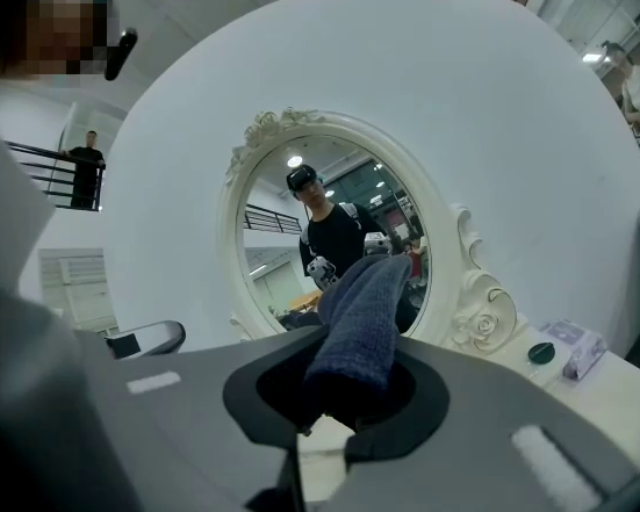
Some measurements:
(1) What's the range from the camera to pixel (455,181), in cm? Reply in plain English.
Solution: Pixel (455,181) is at a depth of 26.6 centimeters.
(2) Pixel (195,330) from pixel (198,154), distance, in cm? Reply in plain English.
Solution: Pixel (195,330) and pixel (198,154) are 60.8 centimeters apart.
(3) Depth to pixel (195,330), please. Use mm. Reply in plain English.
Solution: Pixel (195,330) sits 550 millimeters from the camera.
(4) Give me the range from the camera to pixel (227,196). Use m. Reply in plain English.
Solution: From the viewpoint of this photo, pixel (227,196) is 0.431 meters away.
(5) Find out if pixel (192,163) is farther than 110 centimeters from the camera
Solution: Nope
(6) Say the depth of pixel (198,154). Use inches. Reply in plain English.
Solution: Relative to the camera, pixel (198,154) sits at a depth of 19.7 inches.
